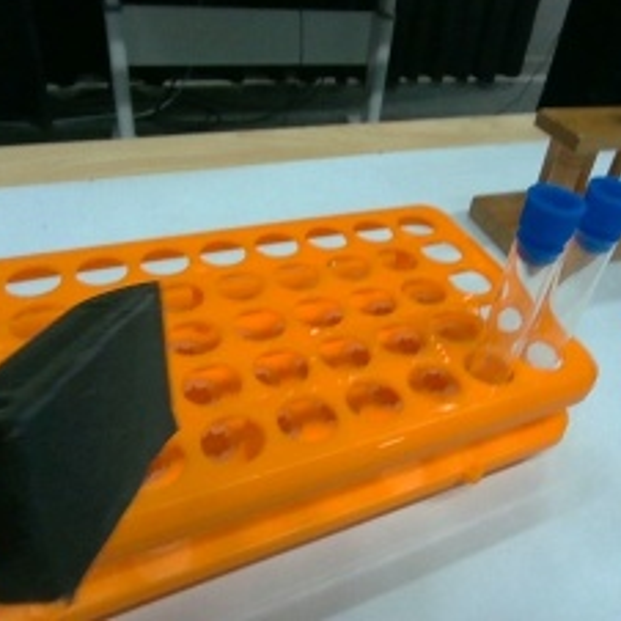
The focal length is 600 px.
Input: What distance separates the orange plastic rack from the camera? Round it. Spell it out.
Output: Eighteen centimetres
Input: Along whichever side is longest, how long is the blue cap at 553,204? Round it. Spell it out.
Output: Two centimetres
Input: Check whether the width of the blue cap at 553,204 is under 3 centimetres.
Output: Yep
